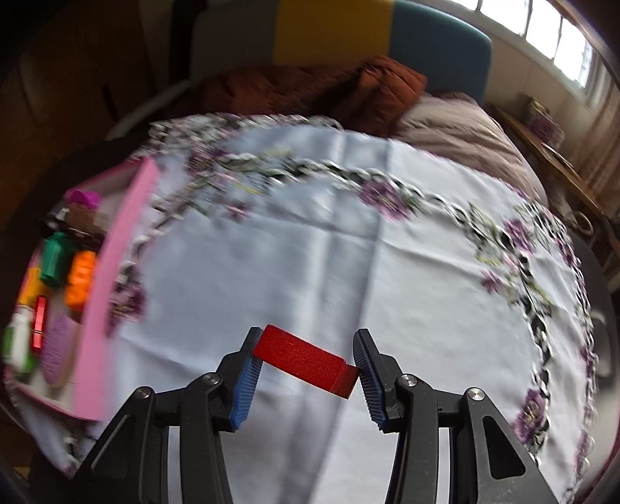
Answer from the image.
Depth comparison between the white embroidered tablecloth at (388, 252) and the red block at (308, 363): which is farther? -> the white embroidered tablecloth
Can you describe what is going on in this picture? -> A two-fingered gripper holds a small red object above a table covered with a white cloth decorated with purple flowers. A pink-sided box of small colourful items sits on the left. Behind the table are some brown and beige fabric items, with a bright window at the upper right.
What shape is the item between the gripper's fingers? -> It is a rectangular block.
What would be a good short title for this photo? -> Gripper over a flowery tablecloth
Is the pink box at (112, 264) nearer the camera than the spot at pixel (208, 128) is? Write 1 for yes and 0 for no. -> 1
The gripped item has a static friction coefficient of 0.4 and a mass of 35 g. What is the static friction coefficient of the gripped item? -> 0.4
The spot at pixel (221, 328) — depth? -> 162 millimeters
